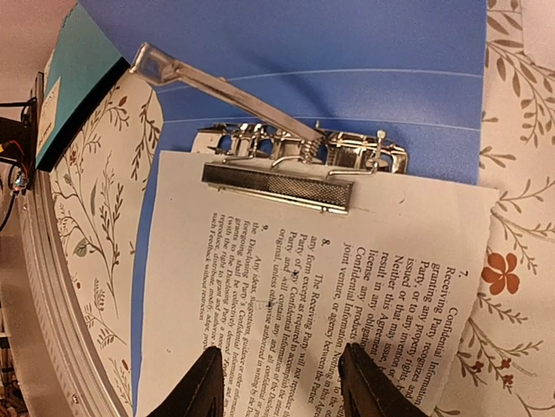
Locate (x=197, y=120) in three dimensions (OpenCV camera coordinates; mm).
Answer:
(-42, -44, 143)

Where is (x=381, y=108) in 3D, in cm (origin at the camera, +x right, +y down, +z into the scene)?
(3.7, -3.5, 9.7)

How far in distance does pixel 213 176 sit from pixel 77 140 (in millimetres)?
207

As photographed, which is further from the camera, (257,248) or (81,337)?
(81,337)

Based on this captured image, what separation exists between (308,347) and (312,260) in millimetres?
33

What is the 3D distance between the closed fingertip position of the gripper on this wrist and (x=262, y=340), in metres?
0.02

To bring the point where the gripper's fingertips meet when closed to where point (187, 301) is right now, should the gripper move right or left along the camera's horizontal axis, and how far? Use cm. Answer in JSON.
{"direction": "left", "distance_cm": 4.5}

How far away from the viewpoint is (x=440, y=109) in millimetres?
87

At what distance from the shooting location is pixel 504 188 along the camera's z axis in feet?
0.25

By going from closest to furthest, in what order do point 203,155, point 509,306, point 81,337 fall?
point 509,306 < point 203,155 < point 81,337

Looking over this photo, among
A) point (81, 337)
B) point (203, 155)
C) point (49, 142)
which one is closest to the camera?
point (203, 155)

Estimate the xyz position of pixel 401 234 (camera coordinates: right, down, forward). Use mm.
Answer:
(39, 9, 90)

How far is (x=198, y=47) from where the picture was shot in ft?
0.37

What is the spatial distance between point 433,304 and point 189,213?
11.0 centimetres

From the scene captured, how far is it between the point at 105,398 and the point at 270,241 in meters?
0.21

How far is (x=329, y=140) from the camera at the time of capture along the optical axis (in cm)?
10.3

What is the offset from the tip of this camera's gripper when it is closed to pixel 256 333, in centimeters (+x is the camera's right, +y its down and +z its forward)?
(-1.1, -0.1, 1.9)

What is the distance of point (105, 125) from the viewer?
205 mm

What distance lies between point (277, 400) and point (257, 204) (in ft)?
0.27

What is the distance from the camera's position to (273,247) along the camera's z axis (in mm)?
112

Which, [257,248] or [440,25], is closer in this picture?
[440,25]

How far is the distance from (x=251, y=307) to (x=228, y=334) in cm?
1.9

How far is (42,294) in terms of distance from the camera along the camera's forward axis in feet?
0.86

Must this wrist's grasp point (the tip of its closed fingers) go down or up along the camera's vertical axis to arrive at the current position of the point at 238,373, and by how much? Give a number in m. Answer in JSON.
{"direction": "down", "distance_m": 0.021}

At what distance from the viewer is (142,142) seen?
6.76 inches

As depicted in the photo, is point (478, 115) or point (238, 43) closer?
point (478, 115)

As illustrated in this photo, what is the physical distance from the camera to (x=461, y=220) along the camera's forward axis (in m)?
0.08
